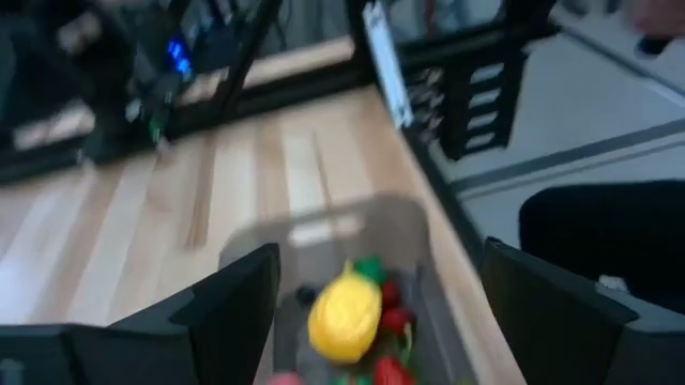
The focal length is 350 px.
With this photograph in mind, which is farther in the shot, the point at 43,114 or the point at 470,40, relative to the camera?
the point at 470,40

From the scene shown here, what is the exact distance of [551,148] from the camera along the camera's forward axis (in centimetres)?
164.2

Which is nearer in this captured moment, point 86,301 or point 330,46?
point 86,301

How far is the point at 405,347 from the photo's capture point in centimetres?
23.7

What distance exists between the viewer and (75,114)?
0.63 m

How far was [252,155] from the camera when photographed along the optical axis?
0.46 metres

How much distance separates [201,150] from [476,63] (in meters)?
0.42

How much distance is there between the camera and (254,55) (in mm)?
448

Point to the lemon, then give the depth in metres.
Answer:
(345,310), 0.223 metres

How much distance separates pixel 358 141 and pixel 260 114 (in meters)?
0.18

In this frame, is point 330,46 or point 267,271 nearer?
point 267,271

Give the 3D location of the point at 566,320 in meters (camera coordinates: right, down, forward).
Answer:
(0.044, 0.025, 0.069)

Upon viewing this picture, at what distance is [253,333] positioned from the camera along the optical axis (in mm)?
83

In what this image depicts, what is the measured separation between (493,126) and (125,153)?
58.3 cm

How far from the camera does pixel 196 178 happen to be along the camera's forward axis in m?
0.45

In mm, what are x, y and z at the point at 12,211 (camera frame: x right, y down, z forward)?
(-458, 21, 470)

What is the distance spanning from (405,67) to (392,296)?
1.217 feet

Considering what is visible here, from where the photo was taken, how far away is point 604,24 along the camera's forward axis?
240.3cm
